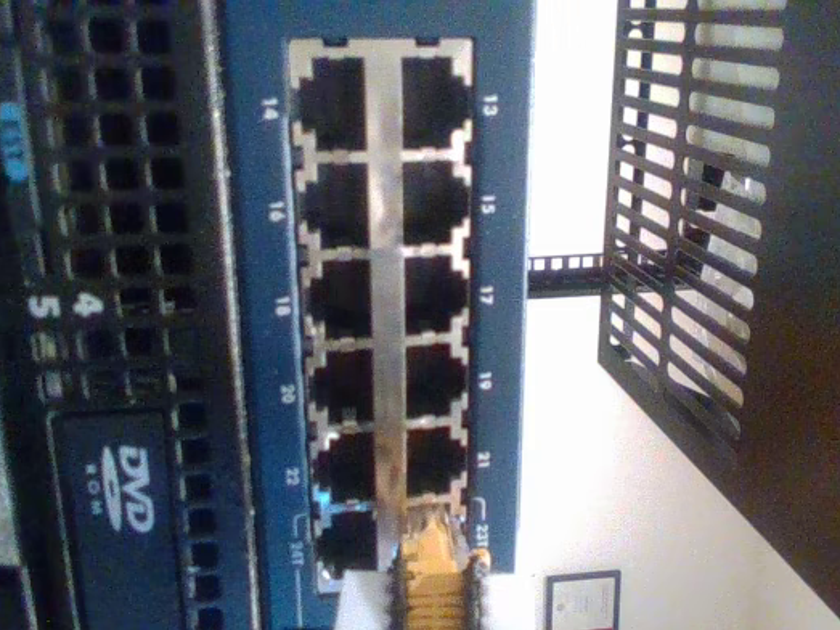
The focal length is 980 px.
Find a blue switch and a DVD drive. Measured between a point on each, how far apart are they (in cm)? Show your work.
Blue switch: at (265, 322), depth ≈ 14.7 cm
DVD drive: at (129, 564), depth ≈ 14.7 cm
Difference in the image plane ≈ 4.1 cm
Depth difference = 14.7 − 14.7 = 0.0 cm
Straight-line distance = √(difference in the image plane² + depth difference²) = √(4.1² + 0.0²) = 4.1 cm
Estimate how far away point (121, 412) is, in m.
0.138
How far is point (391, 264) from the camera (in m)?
0.149
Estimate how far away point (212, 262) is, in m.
0.134
